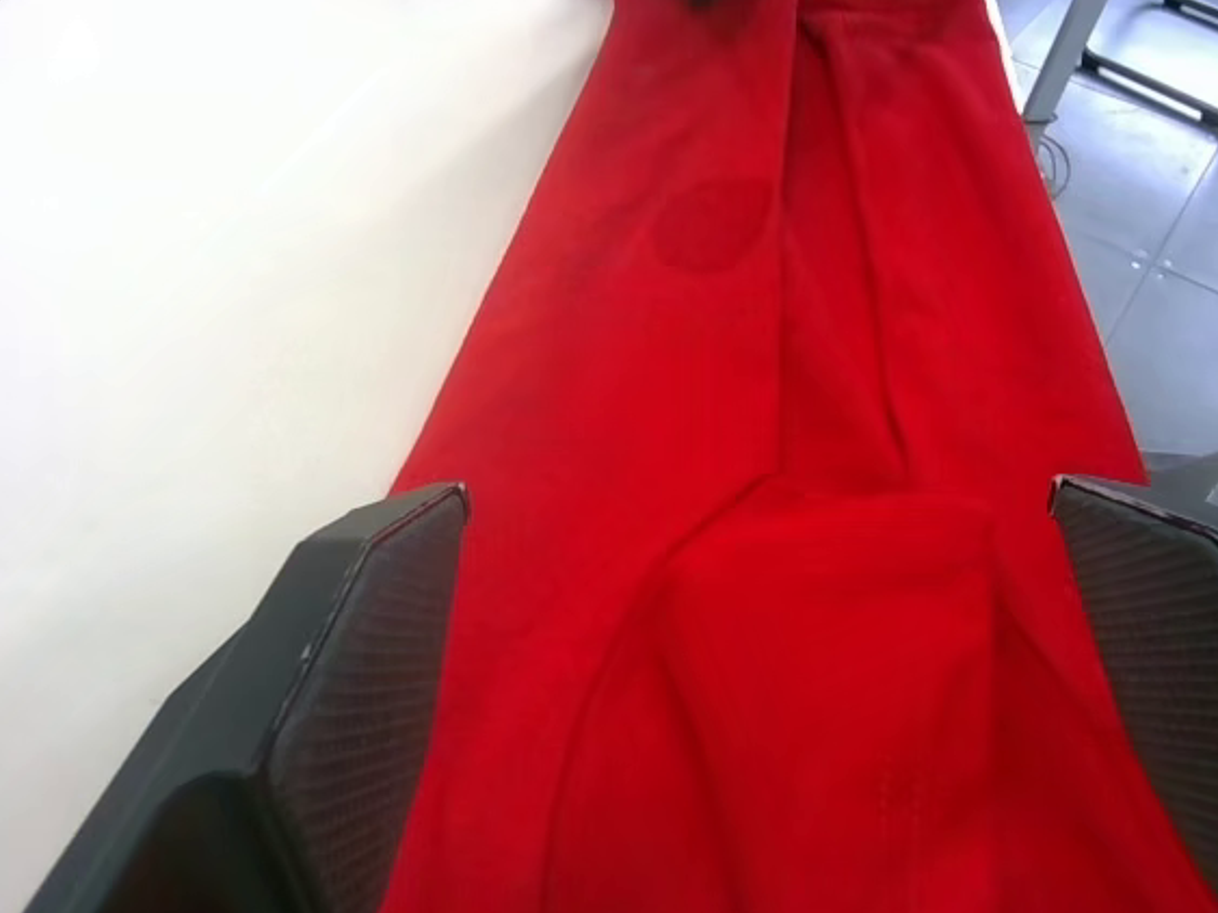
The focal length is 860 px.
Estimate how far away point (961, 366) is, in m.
0.22
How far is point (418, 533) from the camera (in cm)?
8.3
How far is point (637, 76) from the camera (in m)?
0.30
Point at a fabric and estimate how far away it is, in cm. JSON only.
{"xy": [779, 704], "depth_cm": 16.5}
